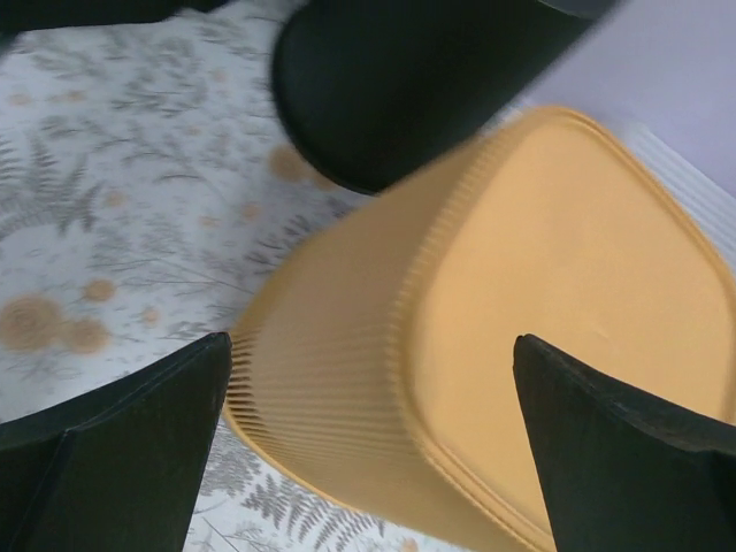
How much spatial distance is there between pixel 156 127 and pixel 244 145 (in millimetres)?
80

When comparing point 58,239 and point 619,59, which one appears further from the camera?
point 619,59

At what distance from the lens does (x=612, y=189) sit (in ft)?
0.811

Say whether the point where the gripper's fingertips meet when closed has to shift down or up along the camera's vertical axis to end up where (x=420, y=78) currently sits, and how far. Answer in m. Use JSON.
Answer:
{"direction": "up", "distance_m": 0.171}

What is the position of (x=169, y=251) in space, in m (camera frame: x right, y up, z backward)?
(-0.176, 0.022, -0.442)

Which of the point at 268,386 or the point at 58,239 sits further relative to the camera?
the point at 58,239

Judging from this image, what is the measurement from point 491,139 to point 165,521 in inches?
7.51

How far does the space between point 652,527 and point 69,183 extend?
0.470 meters

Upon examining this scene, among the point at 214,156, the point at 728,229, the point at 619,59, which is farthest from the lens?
the point at 728,229

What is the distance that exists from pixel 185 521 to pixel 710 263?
29.0 centimetres

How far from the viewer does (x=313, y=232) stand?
0.501 metres

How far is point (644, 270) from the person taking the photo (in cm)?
24.7

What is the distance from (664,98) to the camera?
1.940ft

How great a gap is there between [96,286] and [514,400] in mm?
359

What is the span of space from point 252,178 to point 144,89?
125 mm

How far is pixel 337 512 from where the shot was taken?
0.456 meters

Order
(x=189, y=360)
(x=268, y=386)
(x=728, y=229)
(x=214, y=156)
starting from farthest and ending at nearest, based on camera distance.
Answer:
(x=728, y=229) > (x=214, y=156) > (x=268, y=386) > (x=189, y=360)

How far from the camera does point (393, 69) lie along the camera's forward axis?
0.380 metres

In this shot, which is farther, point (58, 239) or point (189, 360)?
point (58, 239)

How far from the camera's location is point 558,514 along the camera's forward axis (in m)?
0.112

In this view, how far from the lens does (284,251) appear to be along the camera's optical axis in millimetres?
485

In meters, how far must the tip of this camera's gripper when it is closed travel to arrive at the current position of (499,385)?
0.074

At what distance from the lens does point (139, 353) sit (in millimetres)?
416

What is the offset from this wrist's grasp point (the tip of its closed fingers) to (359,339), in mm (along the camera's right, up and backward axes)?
(-5, -6, -58)

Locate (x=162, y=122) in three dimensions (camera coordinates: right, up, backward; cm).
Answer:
(-19.0, 14.2, -46.2)

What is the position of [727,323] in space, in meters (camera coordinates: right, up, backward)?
(0.200, -0.027, -0.267)

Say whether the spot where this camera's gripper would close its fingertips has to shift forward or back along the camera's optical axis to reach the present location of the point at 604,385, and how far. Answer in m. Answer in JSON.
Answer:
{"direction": "back", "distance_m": 0.050}
